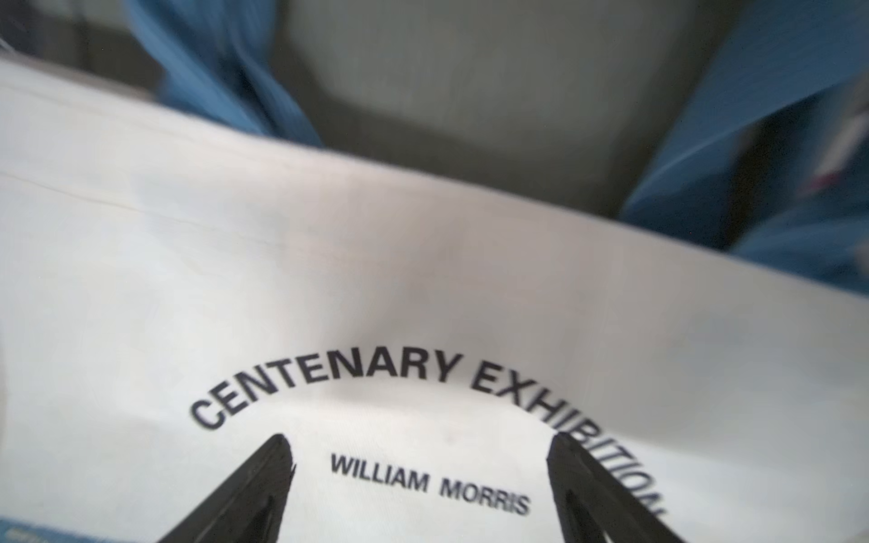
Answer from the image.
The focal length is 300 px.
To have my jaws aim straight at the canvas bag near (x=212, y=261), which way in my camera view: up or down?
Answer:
Go up.
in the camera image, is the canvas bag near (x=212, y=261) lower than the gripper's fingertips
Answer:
No.
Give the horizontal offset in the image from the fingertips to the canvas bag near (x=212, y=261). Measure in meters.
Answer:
It's 0.065 m left.
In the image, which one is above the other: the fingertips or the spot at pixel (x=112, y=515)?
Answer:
In the image, the fingertips are above the spot at pixel (x=112, y=515).
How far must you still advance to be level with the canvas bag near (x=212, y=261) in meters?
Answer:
Approximately 0.022 m.
